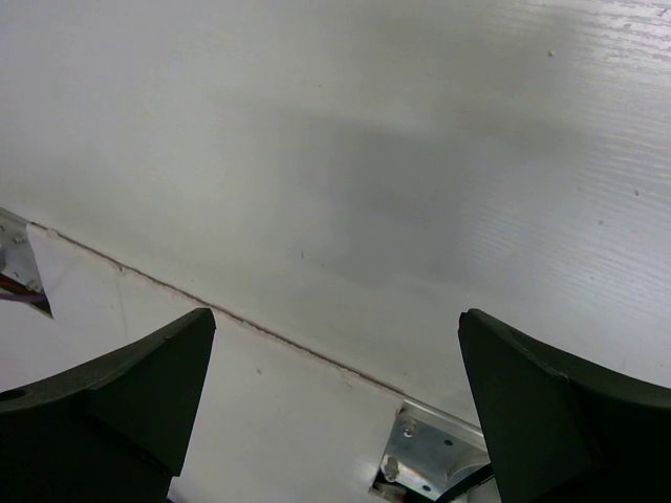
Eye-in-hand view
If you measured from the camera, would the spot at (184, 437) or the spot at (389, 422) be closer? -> the spot at (184, 437)
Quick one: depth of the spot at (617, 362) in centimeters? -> 23.2 centimetres
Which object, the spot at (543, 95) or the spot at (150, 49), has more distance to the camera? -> the spot at (150, 49)
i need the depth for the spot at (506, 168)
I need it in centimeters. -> 21.5 centimetres
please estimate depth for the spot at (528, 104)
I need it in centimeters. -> 19.8 centimetres
